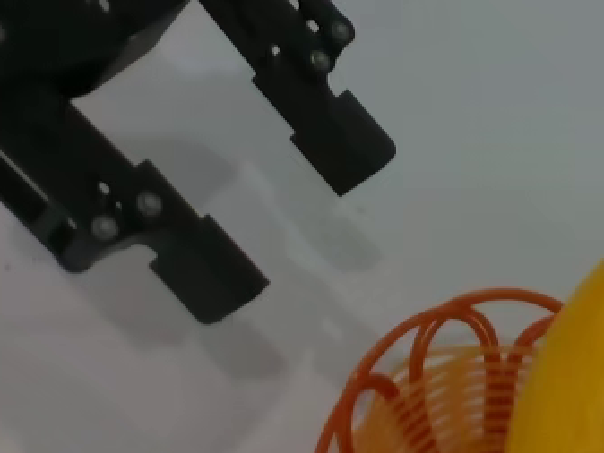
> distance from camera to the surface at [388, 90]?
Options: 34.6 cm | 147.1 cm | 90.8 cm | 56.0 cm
34.6 cm
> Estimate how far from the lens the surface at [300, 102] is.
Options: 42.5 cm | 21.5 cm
21.5 cm
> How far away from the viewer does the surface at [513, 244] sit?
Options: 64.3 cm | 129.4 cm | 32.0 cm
32.0 cm
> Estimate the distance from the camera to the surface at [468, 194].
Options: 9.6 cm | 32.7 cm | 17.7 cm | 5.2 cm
32.7 cm
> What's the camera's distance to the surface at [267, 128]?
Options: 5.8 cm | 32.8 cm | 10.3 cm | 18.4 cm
32.8 cm
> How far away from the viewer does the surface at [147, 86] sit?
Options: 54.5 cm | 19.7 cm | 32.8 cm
32.8 cm
